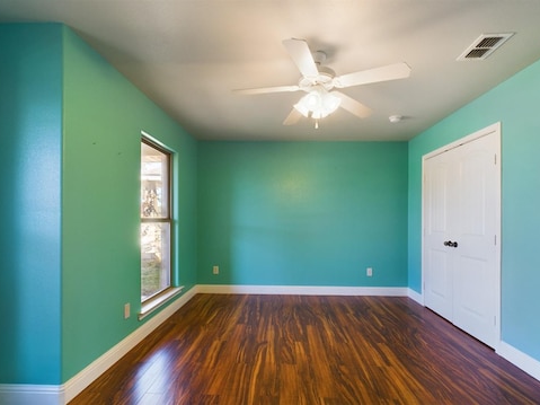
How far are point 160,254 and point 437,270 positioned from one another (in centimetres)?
344

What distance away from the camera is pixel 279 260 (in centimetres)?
435

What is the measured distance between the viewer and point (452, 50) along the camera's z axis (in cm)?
189

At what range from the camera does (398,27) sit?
1674mm

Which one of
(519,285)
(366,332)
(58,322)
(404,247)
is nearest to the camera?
(58,322)

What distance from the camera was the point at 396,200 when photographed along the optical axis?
430 cm

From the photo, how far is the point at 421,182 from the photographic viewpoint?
388 centimetres

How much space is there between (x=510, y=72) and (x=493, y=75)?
0.11 meters

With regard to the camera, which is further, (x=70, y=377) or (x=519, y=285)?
(x=519, y=285)

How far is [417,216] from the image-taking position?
3.99 metres

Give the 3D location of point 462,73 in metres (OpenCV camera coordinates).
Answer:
(1.55, -1.03, 2.20)

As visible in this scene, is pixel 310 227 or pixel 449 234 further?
pixel 310 227

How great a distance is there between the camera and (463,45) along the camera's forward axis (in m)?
1.83

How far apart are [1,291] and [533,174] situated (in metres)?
3.72

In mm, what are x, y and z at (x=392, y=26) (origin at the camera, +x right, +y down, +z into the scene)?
(741, -1054, 1663)

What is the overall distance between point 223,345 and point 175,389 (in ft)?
2.26

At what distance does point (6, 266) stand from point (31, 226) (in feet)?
0.96

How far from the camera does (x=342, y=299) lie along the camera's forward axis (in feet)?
13.4

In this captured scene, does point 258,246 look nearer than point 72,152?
No

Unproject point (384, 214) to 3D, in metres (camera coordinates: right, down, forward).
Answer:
(1.79, 0.19, 4.30)

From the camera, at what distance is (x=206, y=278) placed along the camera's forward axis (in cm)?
440

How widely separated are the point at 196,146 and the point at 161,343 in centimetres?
280

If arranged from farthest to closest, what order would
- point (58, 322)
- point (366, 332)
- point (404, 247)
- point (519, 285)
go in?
point (404, 247)
point (366, 332)
point (519, 285)
point (58, 322)
